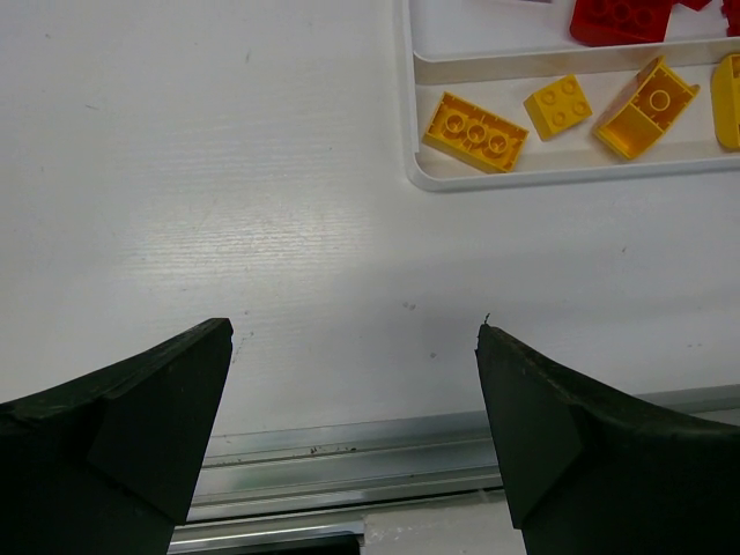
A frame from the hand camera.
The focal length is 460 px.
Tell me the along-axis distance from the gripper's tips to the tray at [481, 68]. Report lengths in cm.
about 22.3 centimetres
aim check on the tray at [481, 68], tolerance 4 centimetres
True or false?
false
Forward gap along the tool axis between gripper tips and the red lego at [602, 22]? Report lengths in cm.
about 24.9 centimetres
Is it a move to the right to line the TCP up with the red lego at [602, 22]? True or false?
true
